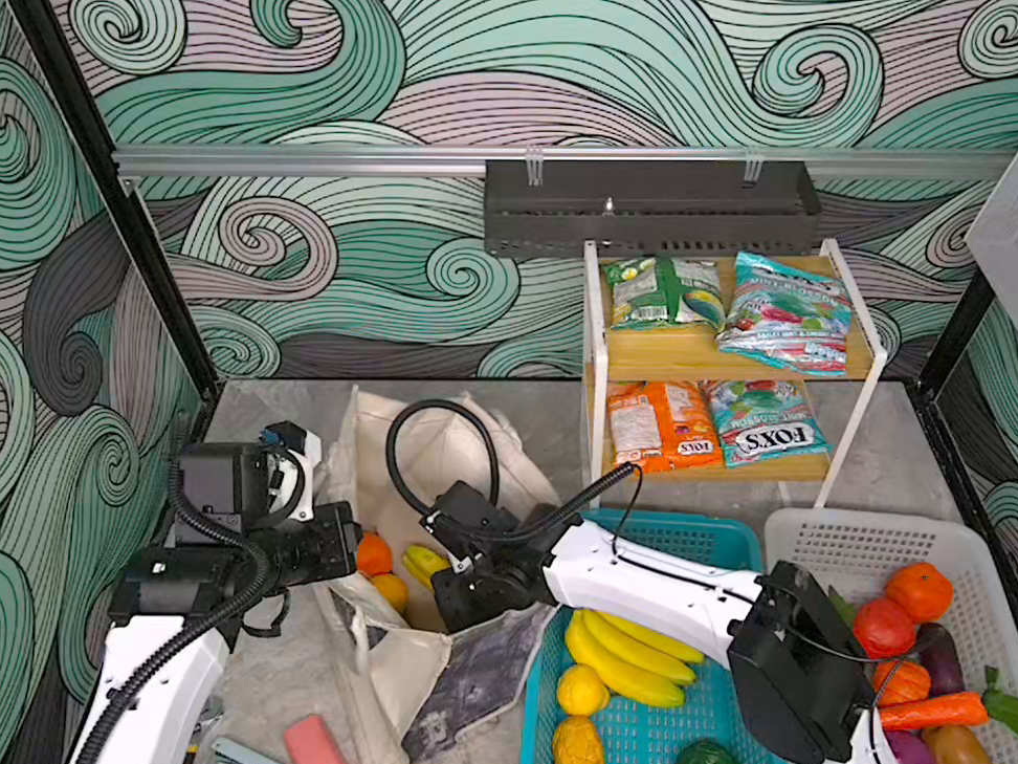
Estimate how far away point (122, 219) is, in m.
1.008
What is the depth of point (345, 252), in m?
1.098
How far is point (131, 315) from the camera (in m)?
1.057
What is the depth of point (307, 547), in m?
0.656
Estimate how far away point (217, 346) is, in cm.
122.8
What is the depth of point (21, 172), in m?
0.835
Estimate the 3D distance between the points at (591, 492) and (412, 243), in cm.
62.9
